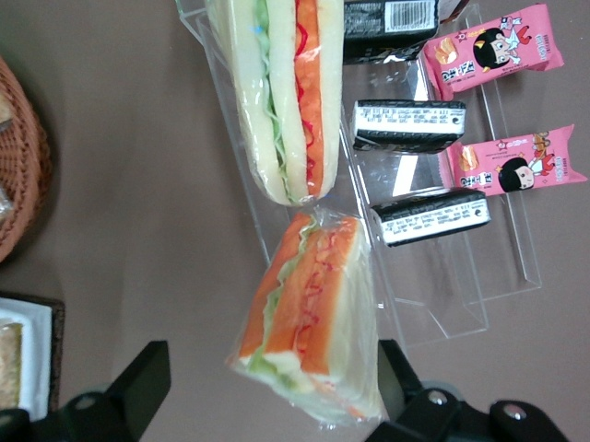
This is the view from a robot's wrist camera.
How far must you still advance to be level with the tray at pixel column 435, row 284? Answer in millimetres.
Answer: Approx. 234 millimetres.
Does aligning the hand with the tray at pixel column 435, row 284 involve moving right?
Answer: Yes
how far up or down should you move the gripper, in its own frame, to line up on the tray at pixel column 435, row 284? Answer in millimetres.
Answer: The gripper should go 47 millimetres down.
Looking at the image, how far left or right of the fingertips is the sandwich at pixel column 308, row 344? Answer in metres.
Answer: It's 0.014 metres to the right.
